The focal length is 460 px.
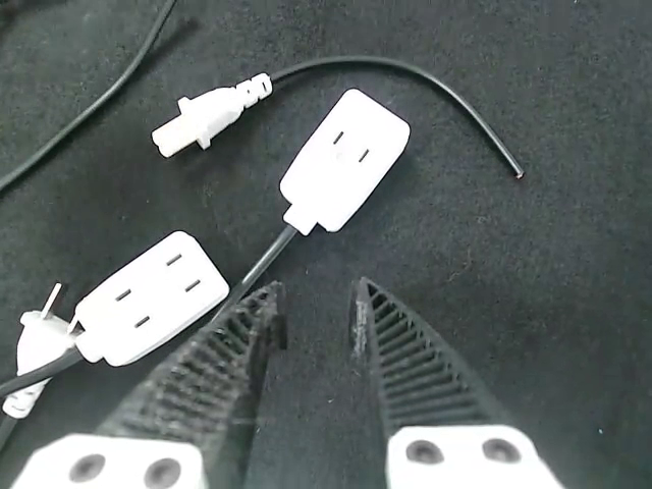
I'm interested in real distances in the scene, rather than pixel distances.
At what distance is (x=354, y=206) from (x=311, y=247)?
0.087 ft

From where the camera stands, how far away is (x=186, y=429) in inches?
3.27

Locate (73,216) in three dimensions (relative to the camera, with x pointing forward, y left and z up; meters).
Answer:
(0.192, 0.102, 0.009)

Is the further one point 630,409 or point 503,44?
point 503,44

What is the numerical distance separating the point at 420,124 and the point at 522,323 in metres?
0.089

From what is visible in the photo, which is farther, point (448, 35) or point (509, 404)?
point (448, 35)

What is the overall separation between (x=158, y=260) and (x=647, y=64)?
21.4 centimetres

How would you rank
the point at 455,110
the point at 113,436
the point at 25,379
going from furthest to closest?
the point at 455,110 → the point at 25,379 → the point at 113,436

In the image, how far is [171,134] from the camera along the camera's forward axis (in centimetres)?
17.8

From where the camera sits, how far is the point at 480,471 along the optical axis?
0.237 ft

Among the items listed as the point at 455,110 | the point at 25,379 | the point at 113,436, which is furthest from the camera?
the point at 455,110

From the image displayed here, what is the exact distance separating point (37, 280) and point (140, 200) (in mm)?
52

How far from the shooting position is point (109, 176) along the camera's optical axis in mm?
195

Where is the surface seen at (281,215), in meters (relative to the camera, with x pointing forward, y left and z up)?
(0.189, 0.016, 0.009)

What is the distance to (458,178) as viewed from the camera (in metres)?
0.189

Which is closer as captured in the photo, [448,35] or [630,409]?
[630,409]

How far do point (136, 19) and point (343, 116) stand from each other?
11.0cm

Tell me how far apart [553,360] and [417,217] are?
7.4 centimetres

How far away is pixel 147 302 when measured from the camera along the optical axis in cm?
16.5

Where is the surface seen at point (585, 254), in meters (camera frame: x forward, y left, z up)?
(0.182, -0.104, -0.006)

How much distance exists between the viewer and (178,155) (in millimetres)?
196

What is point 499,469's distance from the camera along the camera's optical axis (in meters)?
0.073

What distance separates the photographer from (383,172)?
0.175 m
